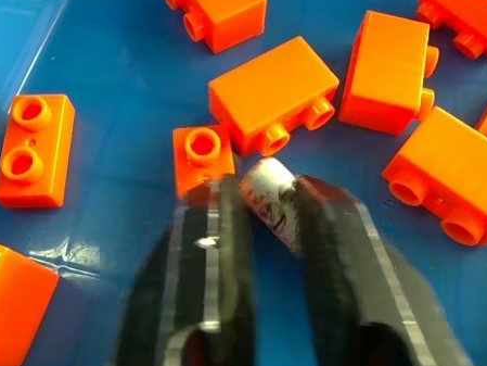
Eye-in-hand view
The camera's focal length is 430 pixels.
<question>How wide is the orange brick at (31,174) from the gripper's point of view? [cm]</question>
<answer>Probably around 1.7 cm.</answer>
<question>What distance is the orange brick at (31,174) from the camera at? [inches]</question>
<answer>That's 4.2 in.</answer>
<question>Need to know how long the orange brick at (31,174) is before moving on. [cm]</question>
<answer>Around 3.0 cm long.</answer>
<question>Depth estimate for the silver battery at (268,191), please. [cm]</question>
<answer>Roughly 10.3 cm.</answer>
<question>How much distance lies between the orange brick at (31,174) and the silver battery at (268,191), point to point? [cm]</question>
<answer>Approximately 5.9 cm.</answer>
